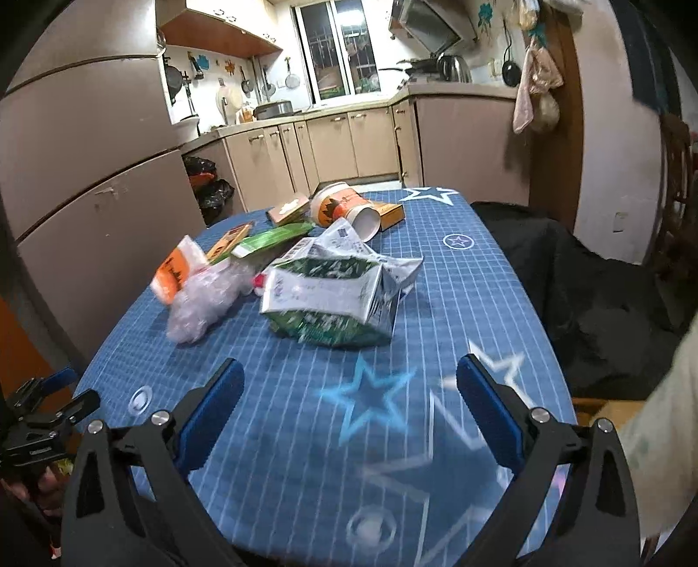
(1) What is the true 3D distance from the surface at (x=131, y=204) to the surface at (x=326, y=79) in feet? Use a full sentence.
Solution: Measured point to point, the surface at (x=131, y=204) and the surface at (x=326, y=79) are 9.0 feet apart.
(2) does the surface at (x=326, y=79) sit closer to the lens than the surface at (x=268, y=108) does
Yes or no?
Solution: No
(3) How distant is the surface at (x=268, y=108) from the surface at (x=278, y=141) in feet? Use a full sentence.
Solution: In the real scene, the surface at (x=278, y=141) and the surface at (x=268, y=108) are separated by 2.5 feet, point to point.
